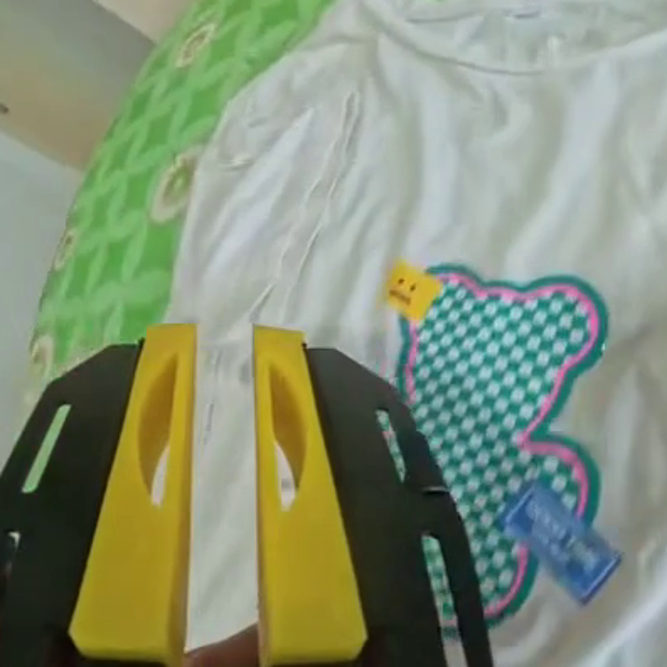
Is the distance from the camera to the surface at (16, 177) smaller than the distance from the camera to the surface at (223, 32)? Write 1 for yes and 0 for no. 0
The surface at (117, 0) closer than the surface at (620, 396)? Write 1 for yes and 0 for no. 0
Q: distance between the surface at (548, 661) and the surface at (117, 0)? about 1.002 m
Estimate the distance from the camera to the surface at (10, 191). about 1.420 m
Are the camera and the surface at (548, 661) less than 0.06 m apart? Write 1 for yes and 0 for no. 0
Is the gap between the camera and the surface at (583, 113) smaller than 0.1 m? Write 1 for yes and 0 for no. 0
